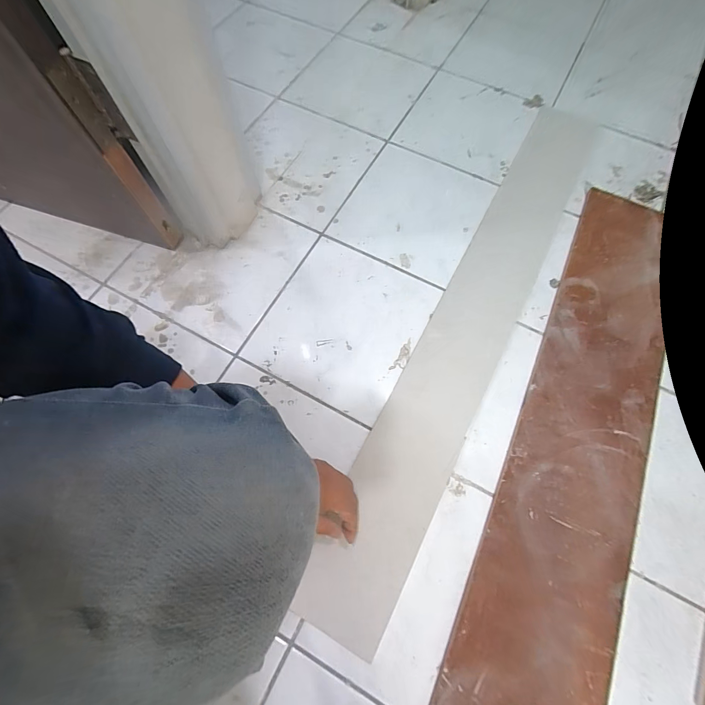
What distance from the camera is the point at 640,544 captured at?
1.636ft

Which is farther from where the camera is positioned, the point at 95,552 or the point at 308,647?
the point at 308,647

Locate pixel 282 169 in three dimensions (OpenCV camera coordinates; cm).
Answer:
(-15.2, -39.8, 74.2)

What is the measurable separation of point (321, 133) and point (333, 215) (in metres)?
0.243

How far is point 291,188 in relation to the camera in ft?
2.386

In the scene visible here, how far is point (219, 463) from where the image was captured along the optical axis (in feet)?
0.439

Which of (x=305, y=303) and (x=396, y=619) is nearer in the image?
(x=396, y=619)

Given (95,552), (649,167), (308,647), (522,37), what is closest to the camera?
(95,552)

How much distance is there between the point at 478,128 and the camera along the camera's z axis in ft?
2.652

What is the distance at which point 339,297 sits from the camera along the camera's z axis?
0.641 meters

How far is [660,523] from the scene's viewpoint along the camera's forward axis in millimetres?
506

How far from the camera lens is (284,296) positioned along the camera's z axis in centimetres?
63.7

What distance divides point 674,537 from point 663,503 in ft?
0.147

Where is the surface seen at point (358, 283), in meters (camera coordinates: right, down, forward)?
(0.012, -0.132, 0.653)

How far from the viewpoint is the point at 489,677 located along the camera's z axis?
43.4 centimetres

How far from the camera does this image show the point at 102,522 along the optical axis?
0.110 m

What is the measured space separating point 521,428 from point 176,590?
21.80 inches

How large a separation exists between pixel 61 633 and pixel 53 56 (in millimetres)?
532

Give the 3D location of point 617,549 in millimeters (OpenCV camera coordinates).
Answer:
(378, 281, 488)

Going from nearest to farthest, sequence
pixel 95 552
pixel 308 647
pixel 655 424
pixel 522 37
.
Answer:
pixel 95 552, pixel 308 647, pixel 655 424, pixel 522 37

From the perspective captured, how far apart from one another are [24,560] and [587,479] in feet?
2.078

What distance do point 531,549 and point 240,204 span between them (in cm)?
73.2
